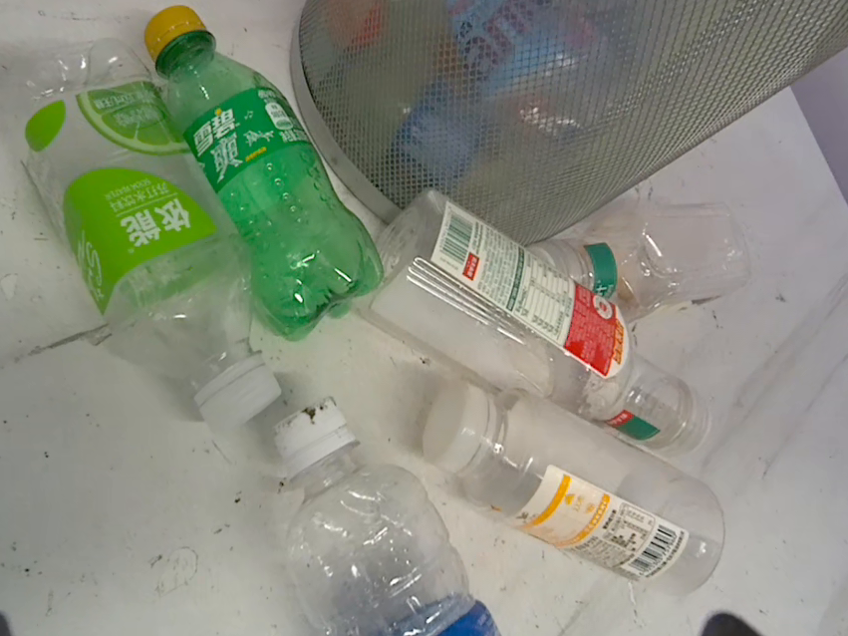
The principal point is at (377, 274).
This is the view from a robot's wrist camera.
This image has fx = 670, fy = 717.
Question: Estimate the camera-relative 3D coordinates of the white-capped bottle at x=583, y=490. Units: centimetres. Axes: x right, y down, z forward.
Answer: (10.1, 9.3, 30.6)

